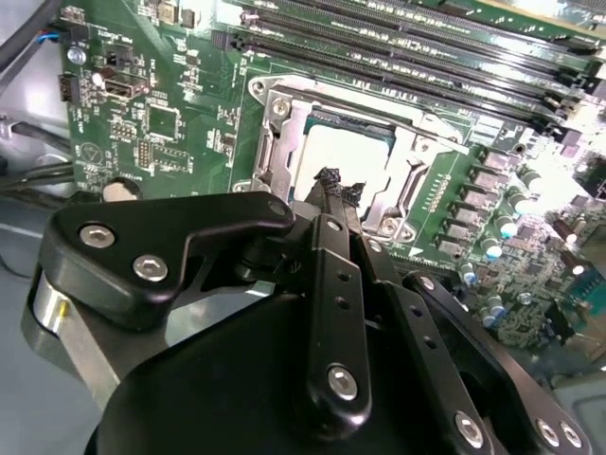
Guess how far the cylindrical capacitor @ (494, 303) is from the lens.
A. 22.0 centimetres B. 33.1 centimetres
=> A
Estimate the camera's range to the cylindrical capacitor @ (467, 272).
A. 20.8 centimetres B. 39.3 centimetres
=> A
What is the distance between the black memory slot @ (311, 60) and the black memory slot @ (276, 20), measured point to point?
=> 2.1 centimetres
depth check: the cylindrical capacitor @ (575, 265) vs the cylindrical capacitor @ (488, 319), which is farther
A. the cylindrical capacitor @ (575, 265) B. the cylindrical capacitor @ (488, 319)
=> B
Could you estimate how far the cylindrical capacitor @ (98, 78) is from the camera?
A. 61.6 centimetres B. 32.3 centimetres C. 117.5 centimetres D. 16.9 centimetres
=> D
